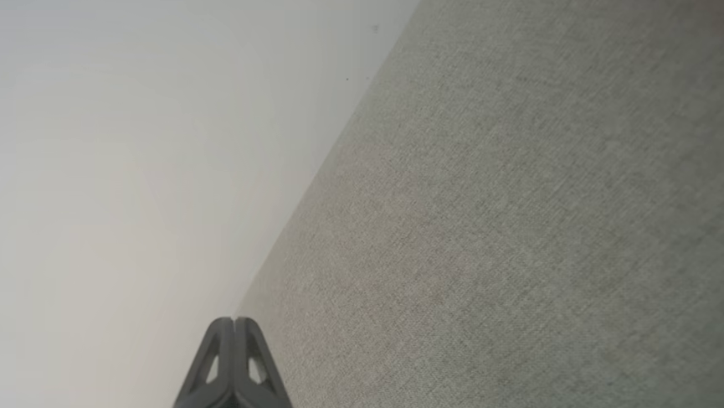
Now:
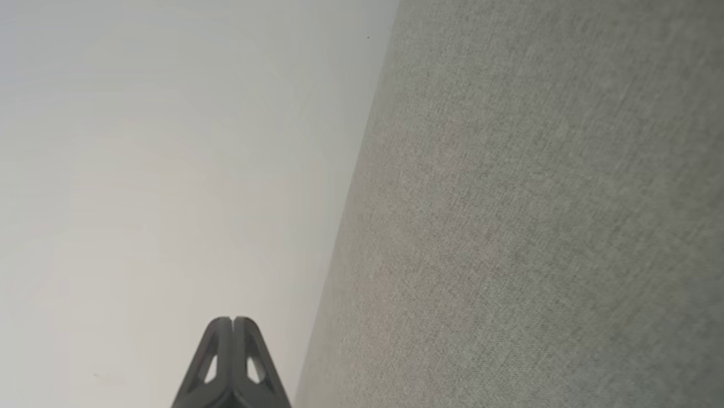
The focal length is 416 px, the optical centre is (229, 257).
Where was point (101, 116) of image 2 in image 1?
[74, 60]
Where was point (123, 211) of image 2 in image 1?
[67, 164]
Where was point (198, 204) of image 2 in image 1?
[146, 181]
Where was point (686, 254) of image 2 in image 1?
[574, 323]
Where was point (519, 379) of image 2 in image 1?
[413, 402]
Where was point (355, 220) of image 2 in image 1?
[296, 237]
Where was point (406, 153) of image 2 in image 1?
[361, 188]
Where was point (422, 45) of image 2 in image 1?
[400, 99]
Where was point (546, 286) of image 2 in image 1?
[456, 327]
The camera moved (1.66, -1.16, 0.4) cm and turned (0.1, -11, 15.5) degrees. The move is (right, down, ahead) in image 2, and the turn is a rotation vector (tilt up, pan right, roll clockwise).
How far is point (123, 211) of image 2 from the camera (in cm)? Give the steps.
Match in image 1: (67, 164)
Lens distortion: small
Corrected for the turn = (67, 164) rotated by (-0.1, 11, -15.5) degrees = (135, 204)
Disparity in x = 135 - 123 = 12 px
Pixels from centre = 135 - 229 = -94 px
Depth = (focal length * move right - pixels from centre * move ahead) / disparity = (416 * 1.66 - (-94) * 0.4) / 12 = (690.56 - (-37.6)) / 12 = 728.16 / 12 = 60.7 cm
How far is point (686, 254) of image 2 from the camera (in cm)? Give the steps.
Match in image 1: (574, 323)
Lens distortion: too large to triangulate
Depth ~ 10.7 cm
